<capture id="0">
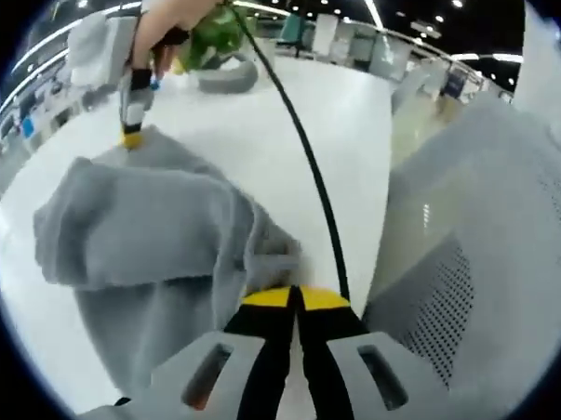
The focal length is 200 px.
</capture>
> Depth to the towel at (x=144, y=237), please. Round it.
5 in
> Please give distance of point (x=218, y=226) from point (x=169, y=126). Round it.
11 in
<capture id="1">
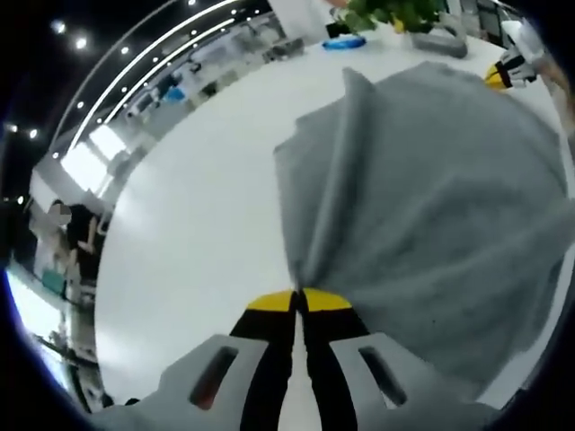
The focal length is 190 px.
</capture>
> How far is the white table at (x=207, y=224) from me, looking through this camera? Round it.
8 in
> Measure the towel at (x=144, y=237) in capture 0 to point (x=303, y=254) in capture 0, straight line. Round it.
5 in
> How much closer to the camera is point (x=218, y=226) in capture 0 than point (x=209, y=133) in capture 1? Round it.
10 in
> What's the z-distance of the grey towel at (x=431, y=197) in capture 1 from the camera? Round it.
5 in
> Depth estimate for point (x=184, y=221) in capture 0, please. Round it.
6 in
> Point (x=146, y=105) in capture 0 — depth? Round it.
6 in
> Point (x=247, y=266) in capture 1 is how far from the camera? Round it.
6 in
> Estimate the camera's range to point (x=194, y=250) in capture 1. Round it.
8 in
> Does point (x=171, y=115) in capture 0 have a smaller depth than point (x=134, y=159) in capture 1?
yes
